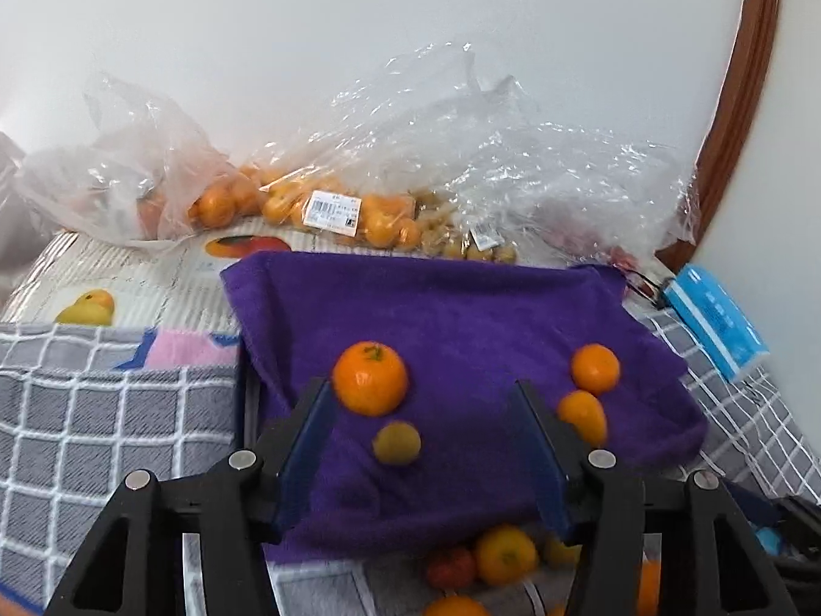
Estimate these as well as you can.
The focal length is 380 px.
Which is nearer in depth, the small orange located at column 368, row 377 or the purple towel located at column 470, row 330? The small orange
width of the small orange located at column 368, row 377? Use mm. 43 millimeters
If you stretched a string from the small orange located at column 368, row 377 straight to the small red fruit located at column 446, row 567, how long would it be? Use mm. 108 millimeters
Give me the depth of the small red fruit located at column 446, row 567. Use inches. 5.4 inches
